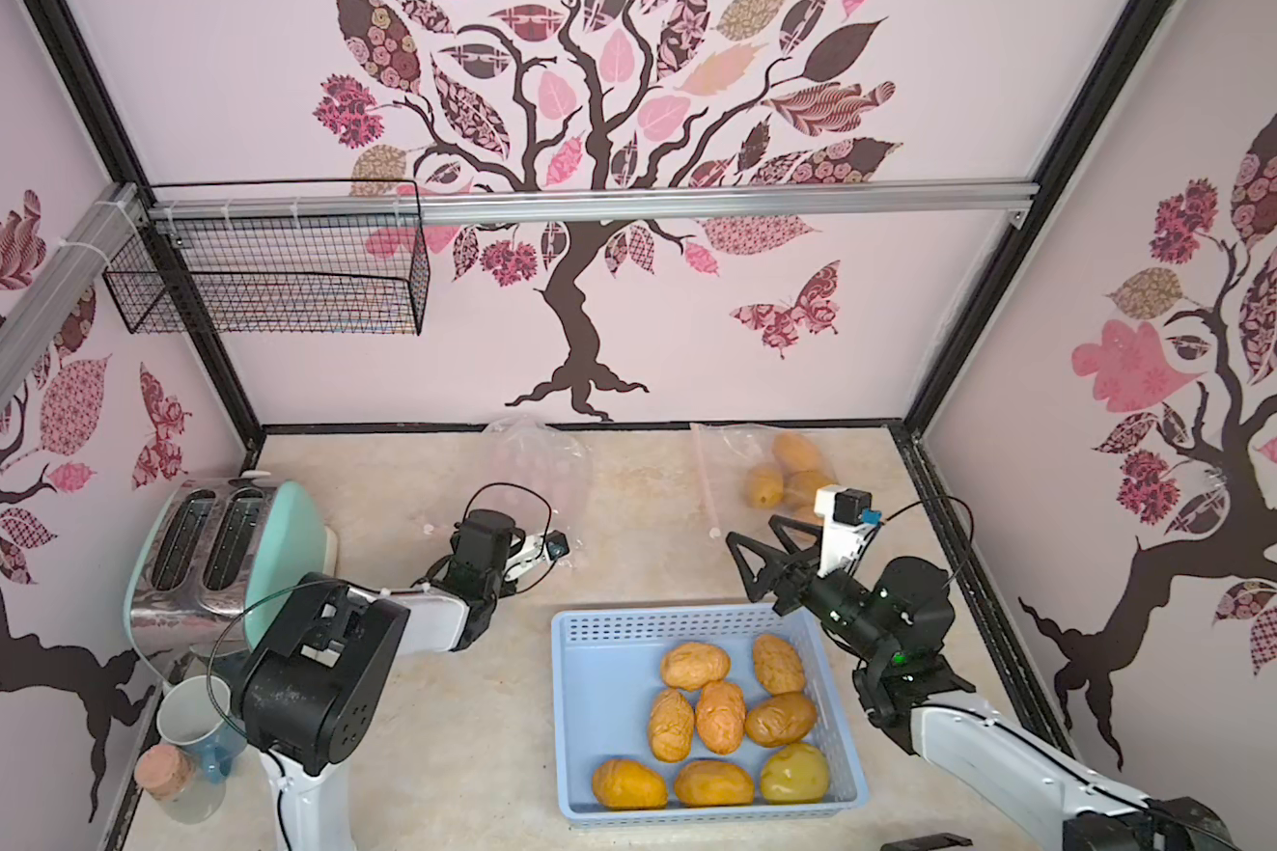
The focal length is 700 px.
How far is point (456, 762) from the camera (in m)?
0.872
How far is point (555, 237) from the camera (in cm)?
100.9
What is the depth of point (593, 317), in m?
1.131
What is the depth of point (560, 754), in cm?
79.2
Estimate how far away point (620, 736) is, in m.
0.879
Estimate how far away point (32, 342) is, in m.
0.708
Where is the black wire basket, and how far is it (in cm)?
(348, 274), 80.3 cm
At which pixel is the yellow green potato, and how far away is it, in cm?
(797, 768), 82.2 cm
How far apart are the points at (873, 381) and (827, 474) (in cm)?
24.1
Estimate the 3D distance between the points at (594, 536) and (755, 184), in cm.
54.7
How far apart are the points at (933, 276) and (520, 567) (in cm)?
78.9
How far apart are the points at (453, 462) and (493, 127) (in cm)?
52.1
